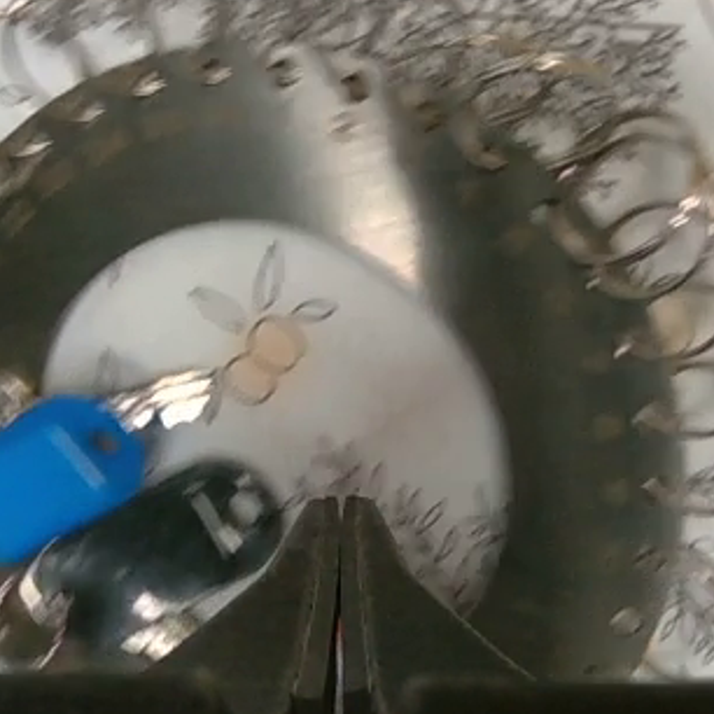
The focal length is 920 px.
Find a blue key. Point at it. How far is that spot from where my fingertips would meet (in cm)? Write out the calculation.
Where the fingertips would meet: pixel (342, 522), depth ≈ 14.9 cm
Blue key: pixel (61, 465), depth ≈ 15.6 cm
Ahead = object depth − fingertip depth = 15.6 − 14.9 = 0.7 cm
Right of the fingertips ≈ -4.8 cm
Down from the fingertips ≈ -0.9 cm
Straight-line distance = √(ahead² + right² + down²) = √(0.7² + (-4.8)² + (-0.9)²) = 4.9 cm
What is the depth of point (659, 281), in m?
0.134
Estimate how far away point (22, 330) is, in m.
0.164
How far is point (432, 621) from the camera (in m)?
0.093
